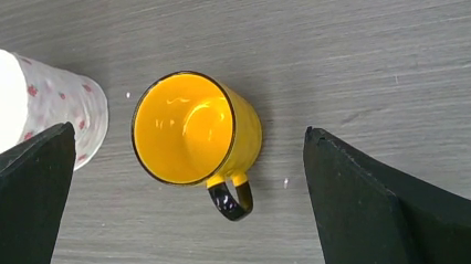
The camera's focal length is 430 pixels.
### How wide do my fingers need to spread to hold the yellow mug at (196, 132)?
10.4 centimeters.

